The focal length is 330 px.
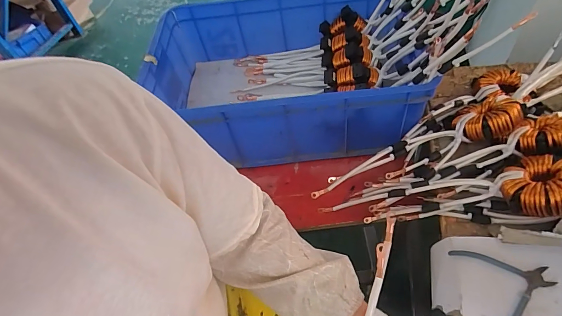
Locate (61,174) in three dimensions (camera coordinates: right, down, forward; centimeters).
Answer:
(-11.9, 0.9, 19.3)

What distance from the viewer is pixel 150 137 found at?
0.232m

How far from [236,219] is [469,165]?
1.550 ft

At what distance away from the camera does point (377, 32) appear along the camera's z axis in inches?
31.99

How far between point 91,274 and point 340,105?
51.2 centimetres

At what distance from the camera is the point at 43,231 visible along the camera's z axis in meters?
0.185

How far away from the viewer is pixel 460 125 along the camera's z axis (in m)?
0.630

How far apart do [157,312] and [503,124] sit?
0.640 m

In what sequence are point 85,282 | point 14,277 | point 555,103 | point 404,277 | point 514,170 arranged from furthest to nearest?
point 404,277 > point 555,103 > point 514,170 > point 85,282 > point 14,277

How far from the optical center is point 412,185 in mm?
594

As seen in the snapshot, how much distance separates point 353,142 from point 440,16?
30.9 cm

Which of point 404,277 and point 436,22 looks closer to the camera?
point 436,22

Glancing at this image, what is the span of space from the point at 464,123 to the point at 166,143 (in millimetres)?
586

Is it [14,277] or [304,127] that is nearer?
[14,277]

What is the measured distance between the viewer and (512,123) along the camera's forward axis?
596mm

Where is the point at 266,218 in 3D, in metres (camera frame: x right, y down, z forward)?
(-0.016, 0.070, 0.396)

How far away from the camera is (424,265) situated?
3.021ft

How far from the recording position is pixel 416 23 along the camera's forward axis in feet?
2.251

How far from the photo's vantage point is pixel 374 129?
2.297 feet

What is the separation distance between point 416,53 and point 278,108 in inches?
12.50

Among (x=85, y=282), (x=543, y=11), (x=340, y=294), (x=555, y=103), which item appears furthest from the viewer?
(x=543, y=11)

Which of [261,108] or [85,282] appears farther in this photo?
[261,108]

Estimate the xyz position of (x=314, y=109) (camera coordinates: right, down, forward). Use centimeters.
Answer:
(6.8, -9.5, 64.9)
